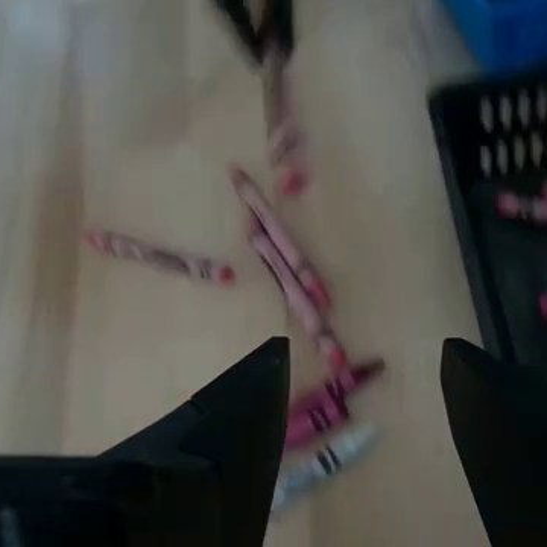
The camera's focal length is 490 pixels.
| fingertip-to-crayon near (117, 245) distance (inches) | 8 |
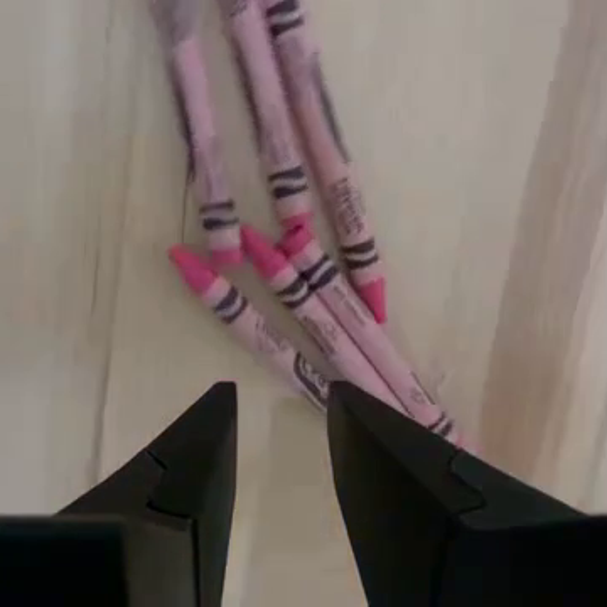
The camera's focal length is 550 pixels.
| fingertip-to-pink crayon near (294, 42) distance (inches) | 3 |
